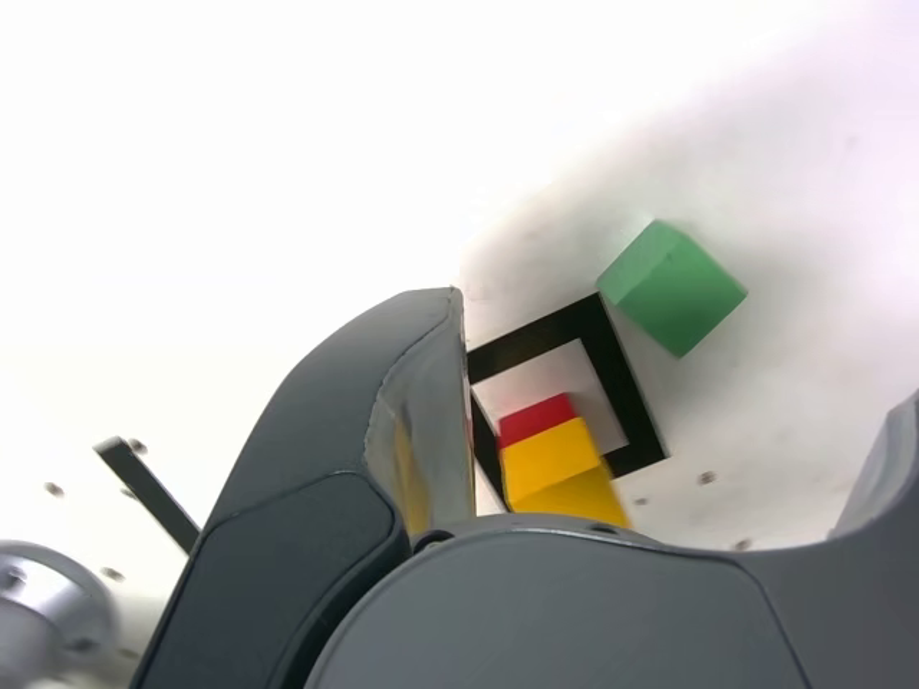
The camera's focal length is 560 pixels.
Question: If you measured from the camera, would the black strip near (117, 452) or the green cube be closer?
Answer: green cube

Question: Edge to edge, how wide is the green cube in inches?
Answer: 2

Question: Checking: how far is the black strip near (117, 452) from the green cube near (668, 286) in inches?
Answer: 12

